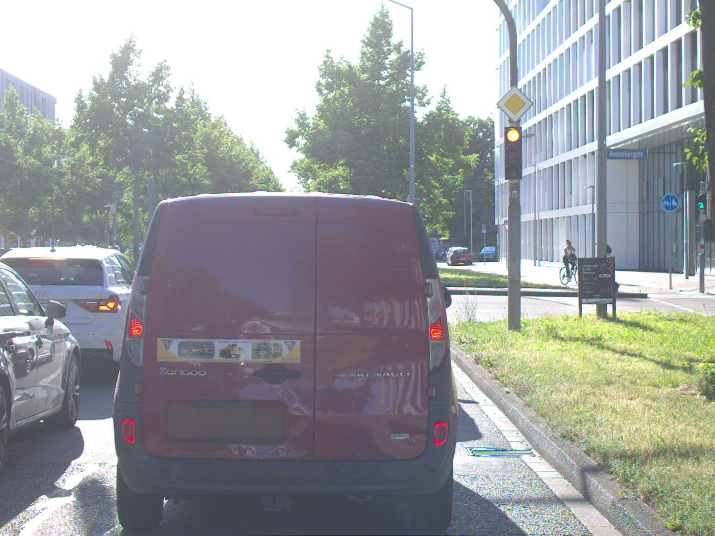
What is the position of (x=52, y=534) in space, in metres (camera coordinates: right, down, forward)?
(-1.59, 1.38, 7.97)

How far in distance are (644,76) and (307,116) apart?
17.7 meters

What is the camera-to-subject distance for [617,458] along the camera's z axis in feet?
32.3

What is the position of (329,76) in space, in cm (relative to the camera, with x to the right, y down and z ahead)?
(-128, -864, 6951)

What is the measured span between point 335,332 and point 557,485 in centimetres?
308

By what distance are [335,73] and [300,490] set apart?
6263 centimetres

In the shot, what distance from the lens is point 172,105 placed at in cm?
6803

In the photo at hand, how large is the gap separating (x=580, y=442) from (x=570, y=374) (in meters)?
5.15

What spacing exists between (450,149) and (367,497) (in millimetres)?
62045

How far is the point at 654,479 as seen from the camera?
9030 millimetres

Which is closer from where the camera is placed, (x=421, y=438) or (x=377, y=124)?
(x=421, y=438)

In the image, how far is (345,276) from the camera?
749cm

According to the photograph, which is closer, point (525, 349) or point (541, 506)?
point (541, 506)

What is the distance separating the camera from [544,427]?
475 inches

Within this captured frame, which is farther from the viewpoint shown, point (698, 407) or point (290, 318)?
point (698, 407)

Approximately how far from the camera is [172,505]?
321 inches

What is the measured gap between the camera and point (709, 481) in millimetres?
8963

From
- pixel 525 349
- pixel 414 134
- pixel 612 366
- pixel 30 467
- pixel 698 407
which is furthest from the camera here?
pixel 414 134

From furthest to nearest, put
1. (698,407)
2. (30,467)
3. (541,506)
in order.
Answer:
(698,407) > (30,467) > (541,506)

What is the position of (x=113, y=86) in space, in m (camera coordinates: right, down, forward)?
(-11.01, -8.15, 69.10)

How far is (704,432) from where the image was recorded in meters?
11.3

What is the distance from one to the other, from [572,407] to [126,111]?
56139 mm

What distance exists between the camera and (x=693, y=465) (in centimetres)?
963
